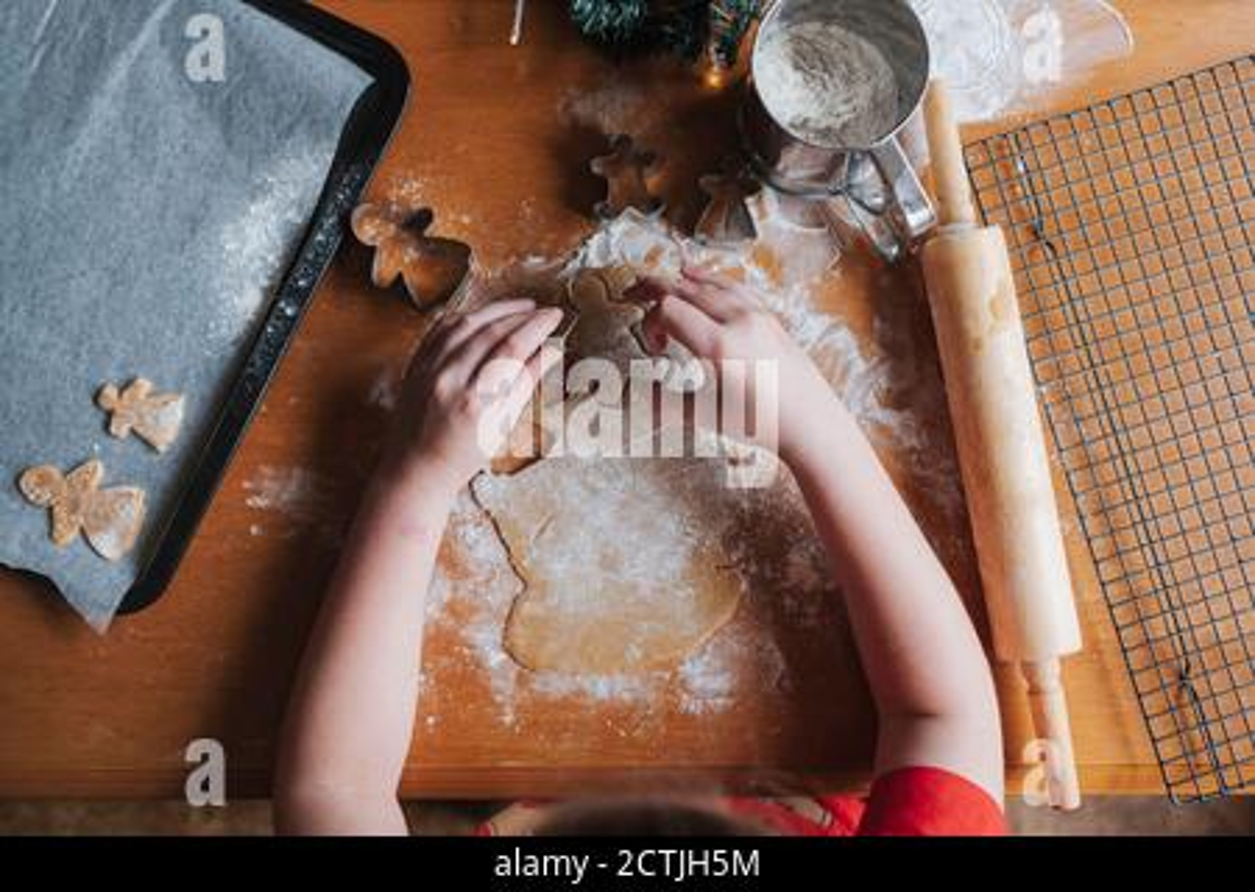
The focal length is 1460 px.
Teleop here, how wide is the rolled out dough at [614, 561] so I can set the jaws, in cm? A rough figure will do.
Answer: 13 centimeters
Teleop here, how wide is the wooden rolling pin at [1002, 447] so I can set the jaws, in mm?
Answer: 46 millimeters
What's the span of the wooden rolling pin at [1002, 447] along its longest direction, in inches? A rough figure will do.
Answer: 17 inches
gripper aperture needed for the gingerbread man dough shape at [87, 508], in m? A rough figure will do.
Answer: 0.05 meters
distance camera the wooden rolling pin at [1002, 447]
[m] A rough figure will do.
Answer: 0.85 meters
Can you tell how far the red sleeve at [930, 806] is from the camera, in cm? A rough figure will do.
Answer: 81 centimeters
